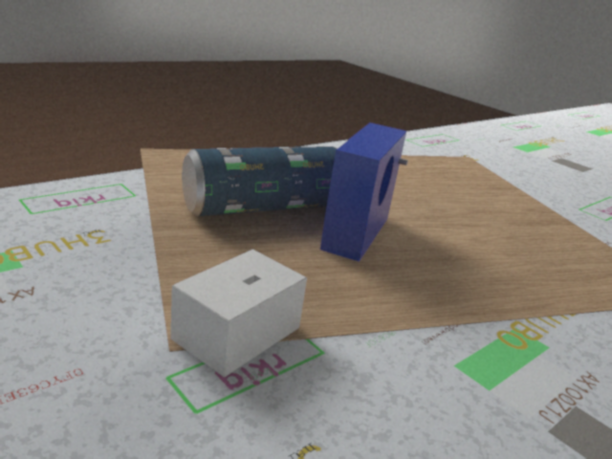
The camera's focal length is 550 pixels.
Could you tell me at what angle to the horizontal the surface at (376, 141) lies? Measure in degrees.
~0 degrees
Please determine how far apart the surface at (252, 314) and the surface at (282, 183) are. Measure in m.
~0.179 m
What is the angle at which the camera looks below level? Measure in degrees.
~26 degrees
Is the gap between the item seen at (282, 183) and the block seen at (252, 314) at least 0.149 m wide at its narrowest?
no
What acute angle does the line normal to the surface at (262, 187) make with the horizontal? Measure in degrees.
~9 degrees
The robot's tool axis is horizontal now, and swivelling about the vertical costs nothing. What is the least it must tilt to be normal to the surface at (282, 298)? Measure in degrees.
~0 degrees
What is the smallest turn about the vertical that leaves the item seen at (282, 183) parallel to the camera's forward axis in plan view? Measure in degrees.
~61 degrees
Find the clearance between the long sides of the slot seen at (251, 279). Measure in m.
~0.005 m
